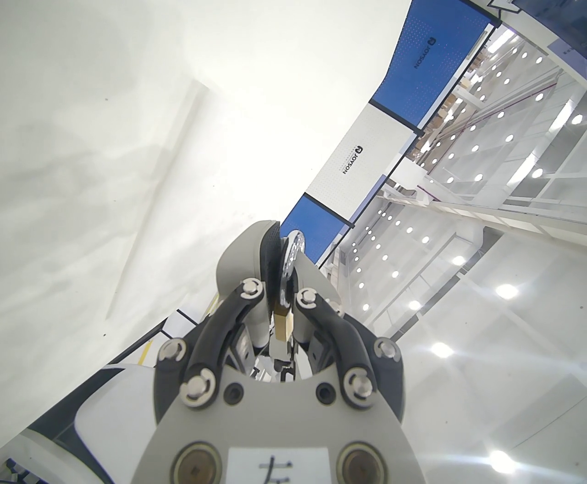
camera depth of pixel (423,215): 9.6m.
measured depth of pixel (405,109): 2.6m.
pixel (445,79) depth from viewpoint: 2.4m.
lens-to-pixel (122,398) distance: 0.4m.
camera range to pixel (218,22): 0.1m.
pixel (124,386) observed depth: 0.4m.
pixel (383,286) distance from lens: 9.9m.
